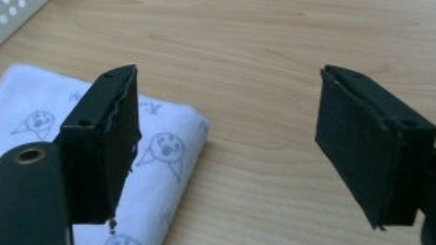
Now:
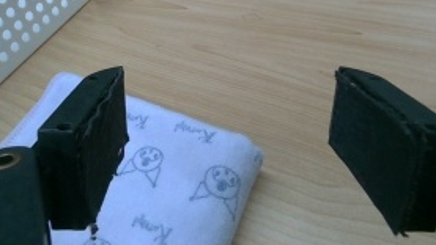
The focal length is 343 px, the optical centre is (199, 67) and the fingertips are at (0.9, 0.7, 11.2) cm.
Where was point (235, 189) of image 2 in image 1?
[179, 153]
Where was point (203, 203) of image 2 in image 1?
[149, 167]
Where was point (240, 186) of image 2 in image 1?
[184, 151]
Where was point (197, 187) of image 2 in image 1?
[143, 154]
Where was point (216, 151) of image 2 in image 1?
[161, 120]
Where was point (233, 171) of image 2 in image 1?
[178, 138]
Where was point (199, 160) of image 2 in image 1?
[145, 130]
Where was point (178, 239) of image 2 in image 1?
[125, 201]
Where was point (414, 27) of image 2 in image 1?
[352, 6]
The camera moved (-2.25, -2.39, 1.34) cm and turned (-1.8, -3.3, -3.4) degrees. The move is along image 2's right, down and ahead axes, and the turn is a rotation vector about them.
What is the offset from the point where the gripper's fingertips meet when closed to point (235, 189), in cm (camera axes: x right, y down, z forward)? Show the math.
In image 1: (179, 153)
Lens distortion: small
Corrected for the turn = (179, 153) rotated by (1.8, 3.3, 3.4) degrees = (194, 141)
Disparity in y = 141 - 189 = -48 px
Pixels from centre = 141 - 67 = 74 px
Depth = (focal length × move down - pixels from centre × move ahead) / disparity = (343 × (-2.39) - 74 × 1.34) / (-48) = (-819.77 - 99.16) / (-48) = -918.93 / (-48) = 19.1 cm
Right of the camera = (x - centre x) × depth / focal length = (235 - 199) × 19.1 / 343 = 2.0 cm
Down from the camera = (y - centre y) × depth / focal length = (189 - 67) × 19.1 / 343 = 6.8 cm
From the fingertips = (right, down, depth) - fingertips = (2.0, 6.8, 19.1) - (0.9, 0.7, 11.2) = (1.1, 6.1, 7.9) cm
Between the fingers? no
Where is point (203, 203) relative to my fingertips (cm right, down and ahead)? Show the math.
In image 1: (149, 167)
Lens distortion: small
Corrected for the turn = (149, 167) rotated by (1.8, 3.3, 3.4) degrees = (164, 152)
Disparity in y = 152 - 203 = -51 px
Pixels from centre = 152 - 67 = 85 px
Depth = (focal length × move down - pixels from centre × move ahead) / disparity = (343 × (-2.39) - 85 × 1.34) / (-51) = (-819.77 - 113.9) / (-51) = -933.67 / (-51) = 18.3 cm
Right of the camera = (x - centre x) × depth / focal length = (203 - 199) × 18.3 / 343 = 0.2 cm
Down from the camera = (y - centre y) × depth / focal length = (203 - 67) × 18.3 / 343 = 7.3 cm
From the fingertips = (right, down, depth) - fingertips = (0.2, 7.3, 18.3) - (0.9, 0.7, 11.2) = (-0.7, 6.6, 7.1) cm
Between the fingers? no
